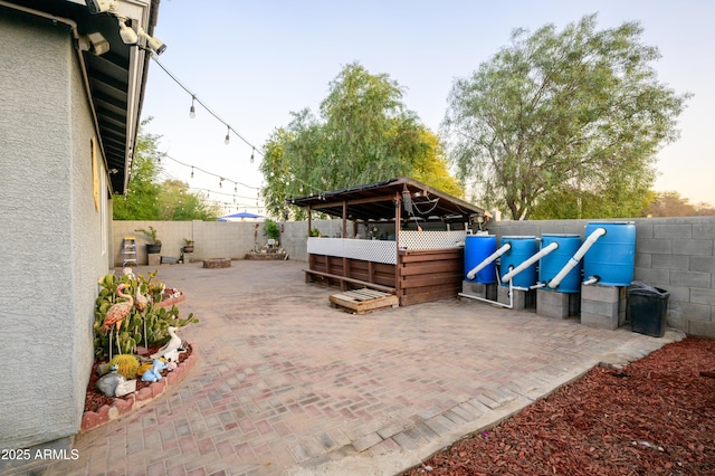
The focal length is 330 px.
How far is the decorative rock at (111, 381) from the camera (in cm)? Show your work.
Endpoints: (116, 368), (99, 391)
Real size ≈ 23.3 cm
Size in pixels = √((116 − 99)² + (391 − 368)²) = 29 px
Depth = focal length × real size ÷ size in pixels = 330 × 23.3 ÷ 29 = 265.1 cm
